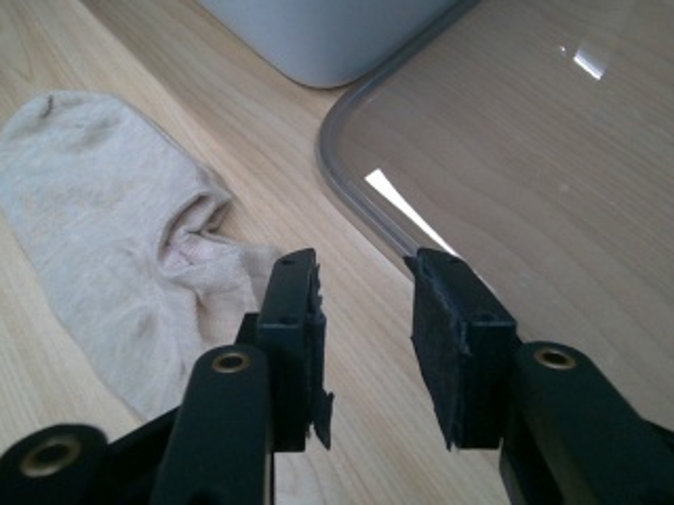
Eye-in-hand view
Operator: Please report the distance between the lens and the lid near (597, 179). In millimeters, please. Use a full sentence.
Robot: The estimated depth of the lid near (597, 179) from the camera is 183 millimeters.
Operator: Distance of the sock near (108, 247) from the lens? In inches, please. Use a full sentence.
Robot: From where the picture was taken, the sock near (108, 247) is about 7.9 inches away.
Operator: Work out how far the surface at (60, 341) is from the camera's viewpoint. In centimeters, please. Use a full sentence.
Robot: The surface at (60, 341) sits 18.9 centimeters from the camera.
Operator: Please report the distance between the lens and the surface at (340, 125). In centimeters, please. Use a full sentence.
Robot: From the lens, the surface at (340, 125) is about 20.5 centimeters away.
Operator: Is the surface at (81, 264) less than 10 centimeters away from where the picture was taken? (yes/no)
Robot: No
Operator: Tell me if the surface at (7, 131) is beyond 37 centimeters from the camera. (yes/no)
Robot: No
